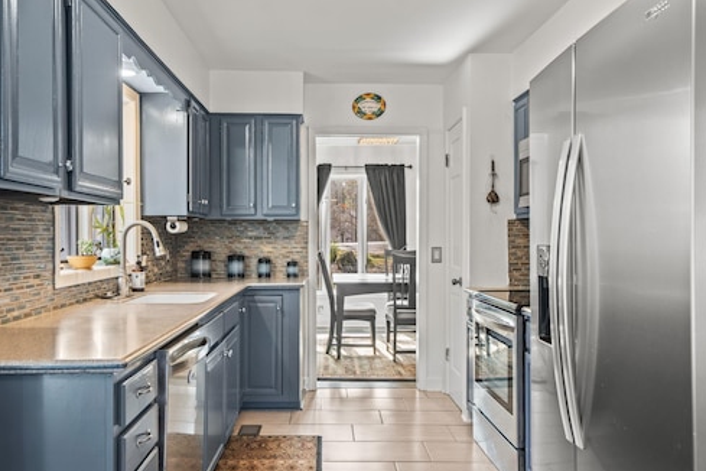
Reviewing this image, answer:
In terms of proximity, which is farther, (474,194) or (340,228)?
(340,228)

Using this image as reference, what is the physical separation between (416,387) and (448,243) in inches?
48.2

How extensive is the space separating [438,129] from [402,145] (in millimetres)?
2516

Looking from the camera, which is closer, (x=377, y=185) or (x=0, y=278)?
(x=0, y=278)

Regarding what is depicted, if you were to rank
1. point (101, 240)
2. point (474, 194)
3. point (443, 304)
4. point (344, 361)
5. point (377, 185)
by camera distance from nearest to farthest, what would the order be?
point (101, 240), point (474, 194), point (443, 304), point (344, 361), point (377, 185)

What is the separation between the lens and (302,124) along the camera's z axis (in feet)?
14.3

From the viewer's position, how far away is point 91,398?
1.45 metres

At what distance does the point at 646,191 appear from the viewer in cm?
121

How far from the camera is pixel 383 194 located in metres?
7.01

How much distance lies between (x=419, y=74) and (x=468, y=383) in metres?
2.35

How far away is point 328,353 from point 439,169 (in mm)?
2341

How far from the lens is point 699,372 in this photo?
108 cm

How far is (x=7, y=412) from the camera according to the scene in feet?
4.65

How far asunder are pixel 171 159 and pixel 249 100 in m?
0.93

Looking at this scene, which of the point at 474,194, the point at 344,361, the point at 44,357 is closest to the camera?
the point at 44,357

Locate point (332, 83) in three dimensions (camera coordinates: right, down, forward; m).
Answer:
(-0.17, -1.26, 4.46)

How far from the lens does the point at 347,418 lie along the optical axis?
147 inches

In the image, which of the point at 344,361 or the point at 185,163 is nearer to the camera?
the point at 185,163

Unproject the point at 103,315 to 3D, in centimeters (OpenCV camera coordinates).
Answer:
(-104, 33, 223)

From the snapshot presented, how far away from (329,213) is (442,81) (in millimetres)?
2977

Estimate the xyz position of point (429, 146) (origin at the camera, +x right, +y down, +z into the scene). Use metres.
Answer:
(0.64, -0.74, 4.50)

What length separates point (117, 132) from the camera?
2.25 m

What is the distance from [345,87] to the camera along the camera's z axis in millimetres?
4498
